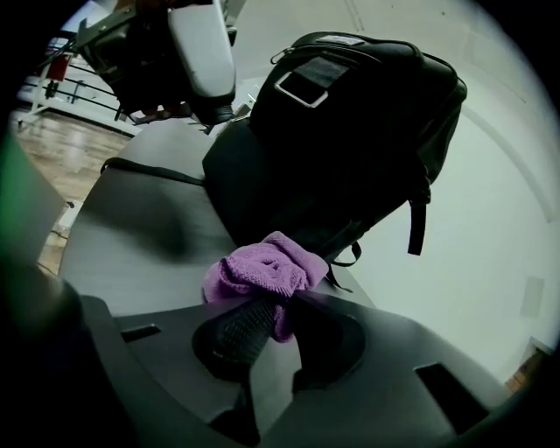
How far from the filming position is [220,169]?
216mm

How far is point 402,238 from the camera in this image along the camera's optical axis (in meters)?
0.505

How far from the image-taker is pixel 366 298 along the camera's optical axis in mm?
479

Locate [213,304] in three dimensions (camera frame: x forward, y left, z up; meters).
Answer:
(0.069, 0.043, -0.049)

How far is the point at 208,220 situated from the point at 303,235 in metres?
0.148

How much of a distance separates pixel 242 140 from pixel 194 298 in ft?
0.760

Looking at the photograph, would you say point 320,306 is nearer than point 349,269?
Yes

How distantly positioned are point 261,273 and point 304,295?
0.037 meters

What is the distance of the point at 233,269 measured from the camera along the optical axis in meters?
0.094

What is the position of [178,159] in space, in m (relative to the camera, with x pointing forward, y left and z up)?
(0.235, 0.239, 0.152)

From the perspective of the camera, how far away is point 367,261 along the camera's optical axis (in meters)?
0.577

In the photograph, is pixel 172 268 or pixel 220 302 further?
pixel 172 268

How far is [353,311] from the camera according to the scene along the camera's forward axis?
0.062 meters

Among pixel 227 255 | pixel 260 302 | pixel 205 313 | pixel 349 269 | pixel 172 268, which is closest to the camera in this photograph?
pixel 205 313

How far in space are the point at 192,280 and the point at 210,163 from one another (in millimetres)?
227

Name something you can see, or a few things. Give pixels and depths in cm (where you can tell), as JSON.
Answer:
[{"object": "cloth", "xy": [262, 268]}, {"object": "backpack", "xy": [350, 132], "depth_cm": 10.8}, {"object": "loose strap", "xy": [416, 223]}]

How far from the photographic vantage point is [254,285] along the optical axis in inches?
3.59

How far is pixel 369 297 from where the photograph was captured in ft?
1.738
